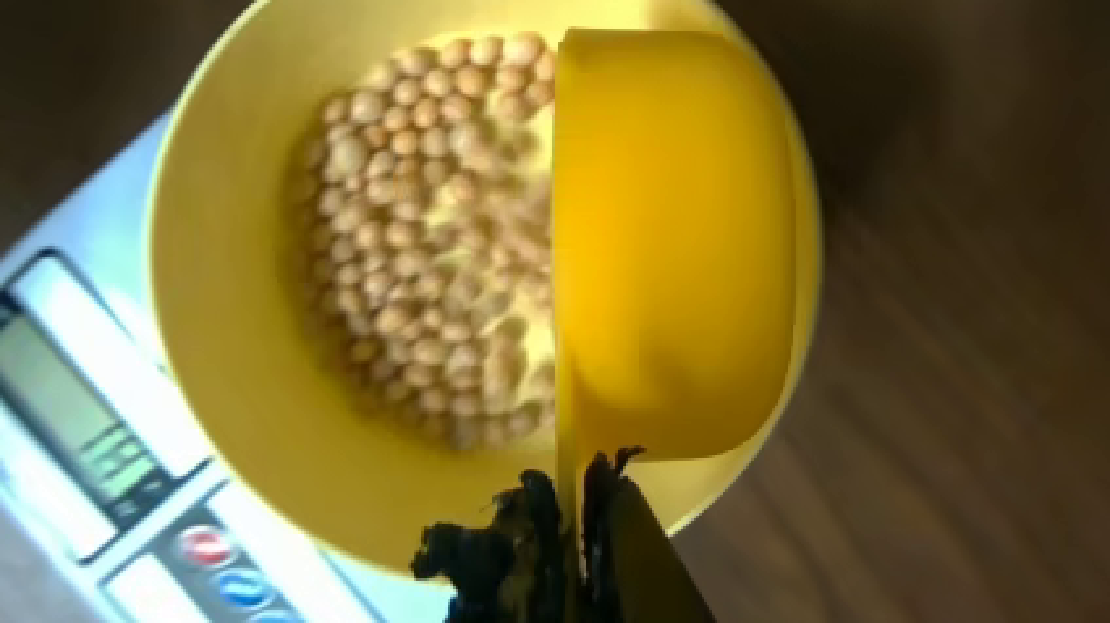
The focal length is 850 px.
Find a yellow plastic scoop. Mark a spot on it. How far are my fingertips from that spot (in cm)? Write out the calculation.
Where the fingertips would meet: at (544, 558), depth ≈ 9.5 cm
Yellow plastic scoop: at (674, 147), depth ≈ 10.8 cm
Ahead = object depth - fingertip depth = 10.8 - 9.5 = 1.3 cm
Right of the fingertips ≈ 1.6 cm
Down from the fingertips ≈ -4.7 cm
Straight-line distance = sqrt(ahead^2 + right^2 + down^2) = sqrt(1.3^2 + 1.6^2 + (-4.7)^2) = 5.1 cm
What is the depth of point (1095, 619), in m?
0.243
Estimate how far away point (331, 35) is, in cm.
16.2
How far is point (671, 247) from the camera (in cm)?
10.5
